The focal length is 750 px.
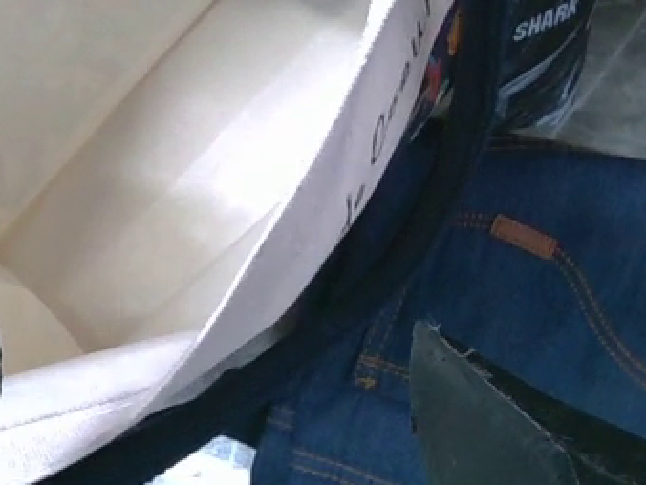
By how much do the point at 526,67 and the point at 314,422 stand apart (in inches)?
6.98

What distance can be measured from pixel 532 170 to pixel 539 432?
0.27 metres

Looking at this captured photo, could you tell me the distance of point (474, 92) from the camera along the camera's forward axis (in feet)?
0.75

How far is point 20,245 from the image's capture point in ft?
1.36

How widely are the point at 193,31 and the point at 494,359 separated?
0.778 feet

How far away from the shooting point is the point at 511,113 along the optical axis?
1.046ft

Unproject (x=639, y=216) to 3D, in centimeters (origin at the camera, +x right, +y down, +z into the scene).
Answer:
(13.5, -1.1, 34.2)

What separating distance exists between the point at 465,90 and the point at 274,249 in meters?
0.09

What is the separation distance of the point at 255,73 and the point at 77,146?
4.28 inches

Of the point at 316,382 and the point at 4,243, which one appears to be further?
the point at 4,243

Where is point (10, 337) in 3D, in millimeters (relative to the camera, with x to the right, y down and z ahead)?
(-140, 43, 323)

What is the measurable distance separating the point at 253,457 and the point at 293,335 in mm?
138

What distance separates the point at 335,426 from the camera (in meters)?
0.35

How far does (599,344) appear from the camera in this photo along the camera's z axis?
0.34 metres

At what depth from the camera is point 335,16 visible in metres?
0.41

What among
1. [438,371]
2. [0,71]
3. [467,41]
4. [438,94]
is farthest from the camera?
[0,71]

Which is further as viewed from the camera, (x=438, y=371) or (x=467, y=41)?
(x=467, y=41)

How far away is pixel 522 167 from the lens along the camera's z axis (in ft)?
1.16

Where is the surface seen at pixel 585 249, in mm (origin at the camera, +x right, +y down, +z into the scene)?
(113, 3, 344)

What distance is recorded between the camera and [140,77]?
1.368ft

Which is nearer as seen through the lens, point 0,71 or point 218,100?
point 0,71

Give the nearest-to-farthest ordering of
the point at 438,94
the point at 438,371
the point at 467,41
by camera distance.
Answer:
the point at 438,371, the point at 467,41, the point at 438,94

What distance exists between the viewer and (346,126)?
0.545 feet
